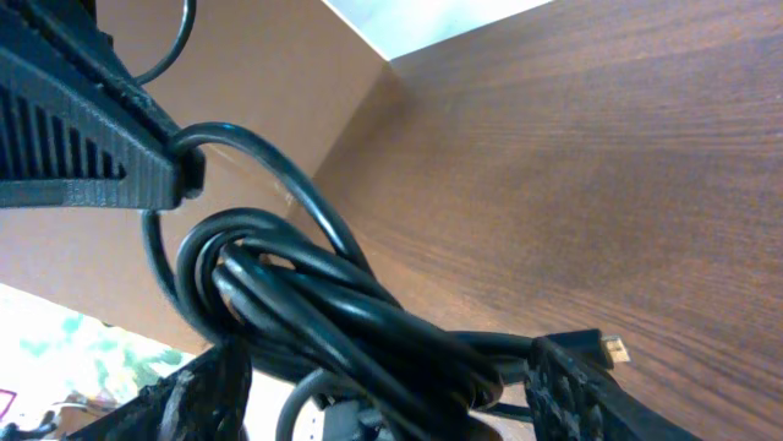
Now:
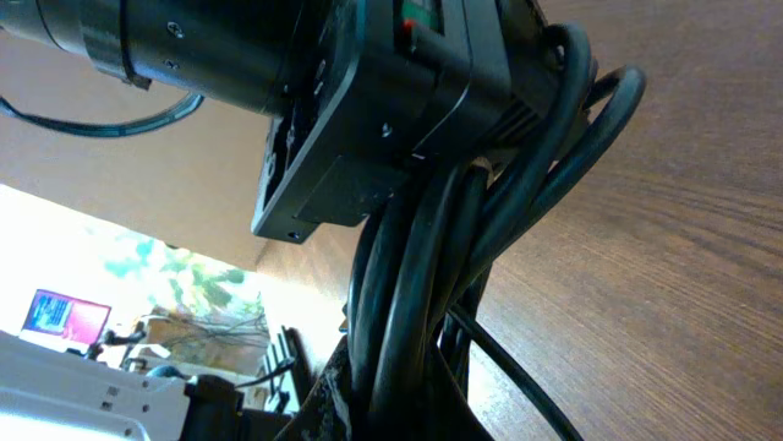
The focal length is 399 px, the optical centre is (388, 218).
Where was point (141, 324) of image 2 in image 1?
[50, 413]
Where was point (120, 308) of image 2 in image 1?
[27, 395]
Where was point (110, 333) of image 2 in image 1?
[11, 427]
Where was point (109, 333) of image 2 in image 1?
[9, 427]
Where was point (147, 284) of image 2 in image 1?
[67, 365]
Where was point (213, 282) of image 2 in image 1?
[146, 363]
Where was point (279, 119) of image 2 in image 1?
moved
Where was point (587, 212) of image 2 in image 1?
[526, 320]
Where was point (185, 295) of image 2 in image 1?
[110, 379]
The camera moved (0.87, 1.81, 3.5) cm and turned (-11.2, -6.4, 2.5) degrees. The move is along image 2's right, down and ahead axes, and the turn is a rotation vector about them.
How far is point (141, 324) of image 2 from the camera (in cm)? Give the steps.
In image 1: (50, 413)
Lens distortion: small
With the camera's turn undone = (50, 413) rotated by (11.2, 6.4, -2.5) degrees = (146, 324)
Disparity in x = 146 − 141 = 5 px, too small to triangulate
Estimated depth ≈ 226.7 cm
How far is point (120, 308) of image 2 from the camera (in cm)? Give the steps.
In image 1: (27, 395)
Lens distortion: small
With the camera's turn undone = (27, 395) rotated by (11.2, 6.4, -2.5) degrees = (125, 310)
Disparity in x = 125 − 120 = 5 px, too small to triangulate
Estimated depth ≈ 230.5 cm
